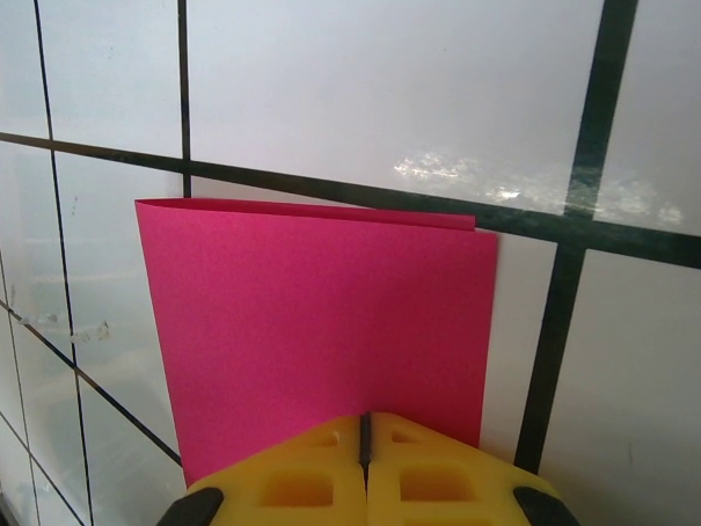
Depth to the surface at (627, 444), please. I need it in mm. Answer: Approx. 64 mm
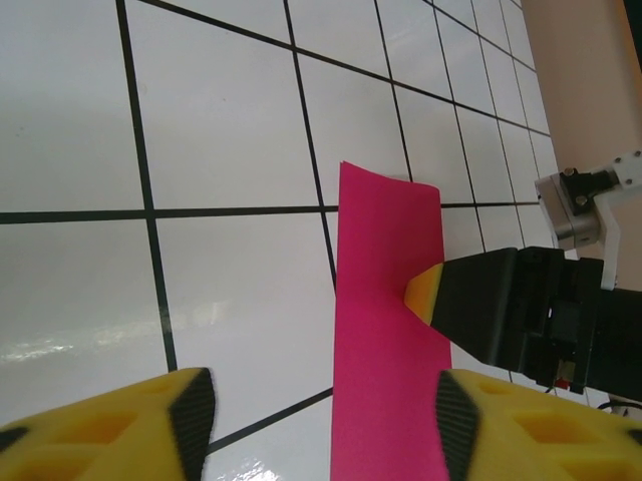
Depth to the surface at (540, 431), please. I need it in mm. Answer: Approx. 73 mm
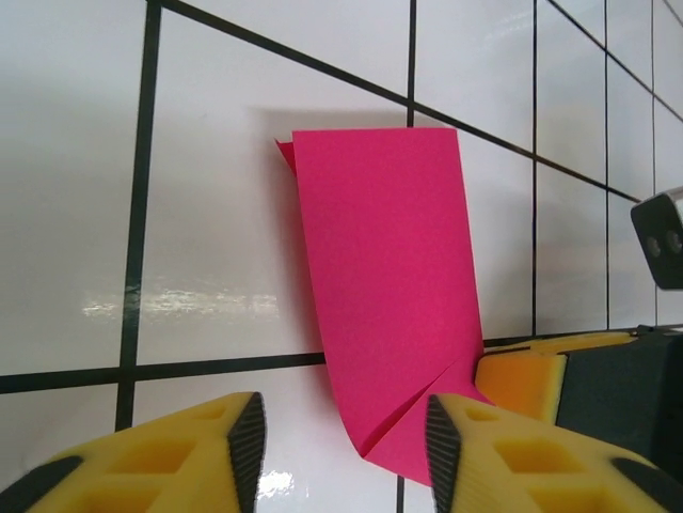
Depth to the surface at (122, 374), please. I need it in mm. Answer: Approx. 105 mm
